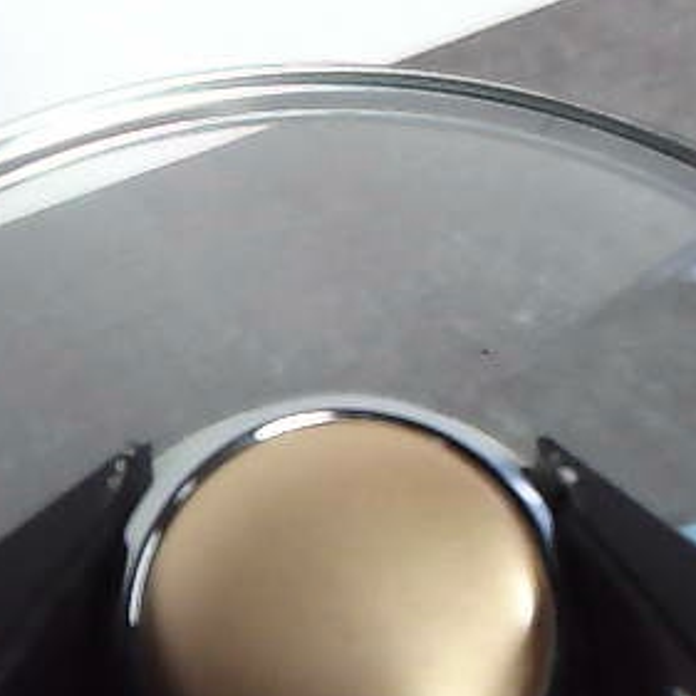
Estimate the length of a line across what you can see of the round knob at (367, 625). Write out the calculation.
True size ~ 3.7 cm
Edges: (139, 625), (553, 625)
Apparent size = 553 - 139 = 414 px
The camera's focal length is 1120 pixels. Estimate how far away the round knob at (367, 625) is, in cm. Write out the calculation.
Distance from the camera = focal length * true size / apparent size = 1120 * 3.7 / 414 = 10.0 cm
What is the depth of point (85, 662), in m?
0.103
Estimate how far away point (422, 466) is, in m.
0.108
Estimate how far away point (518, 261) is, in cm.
70.1
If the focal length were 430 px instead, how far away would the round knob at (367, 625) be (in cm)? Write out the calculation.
Distance from the camera = focal length * true size / apparent size = 430 * 3.7 / 414 = 3.8 cm
